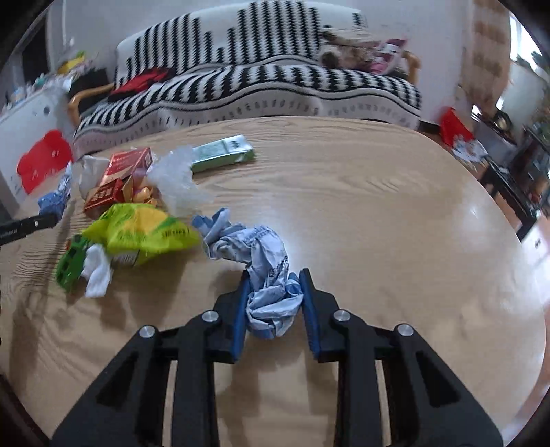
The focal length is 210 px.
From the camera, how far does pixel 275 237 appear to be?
0.12 meters

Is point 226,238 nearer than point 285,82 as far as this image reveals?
Yes

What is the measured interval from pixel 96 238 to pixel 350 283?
7.84 inches

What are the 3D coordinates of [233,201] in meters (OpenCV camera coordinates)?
(-0.043, -0.024, 0.208)

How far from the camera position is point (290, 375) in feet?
0.34

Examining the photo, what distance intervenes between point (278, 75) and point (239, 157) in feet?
1.91

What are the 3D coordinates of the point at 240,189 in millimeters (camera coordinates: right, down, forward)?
(-37, -38, 219)

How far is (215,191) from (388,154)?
247 millimetres

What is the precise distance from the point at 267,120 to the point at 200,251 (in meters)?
0.28

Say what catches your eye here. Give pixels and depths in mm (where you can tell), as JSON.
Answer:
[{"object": "green-and-white packet", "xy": [223, 153], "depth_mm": 246}, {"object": "clear plastic bag", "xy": [179, 179]}]

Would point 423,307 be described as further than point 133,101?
No

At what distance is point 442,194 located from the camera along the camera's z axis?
0.692 ft

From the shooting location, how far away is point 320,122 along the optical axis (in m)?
0.34

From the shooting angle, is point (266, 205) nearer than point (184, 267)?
No

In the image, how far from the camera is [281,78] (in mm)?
611

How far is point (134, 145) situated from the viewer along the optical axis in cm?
33.6

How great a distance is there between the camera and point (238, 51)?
0.86m

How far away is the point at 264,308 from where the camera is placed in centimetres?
9.6
